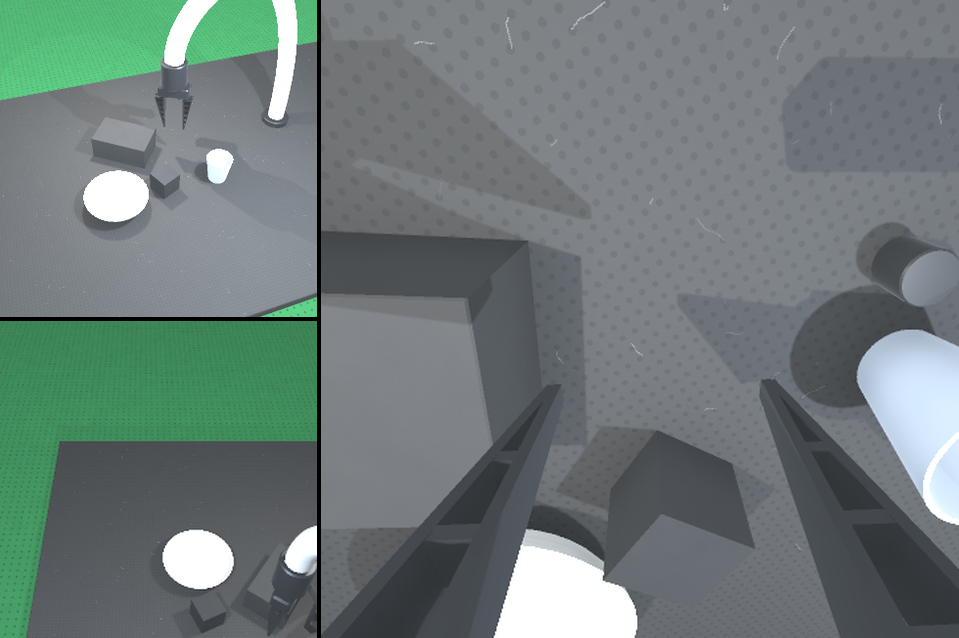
Question: Distance of the spot at (415,480) from the lens? (in cm)
Answer: Depth: 16.2 cm.

Question: Check whether the distance from the camera to the box at (380,371) is below 10 cm. Reply YES or NO.
Answer: NO

Question: Between the block at (675,523) and the spot at (415,480), how far is it? (in cm)
Answer: About 11.9 cm.

Question: depth of the cylinder at (916,270)
(in cm)
Answer: Roughly 17.1 cm from the viewpoint.

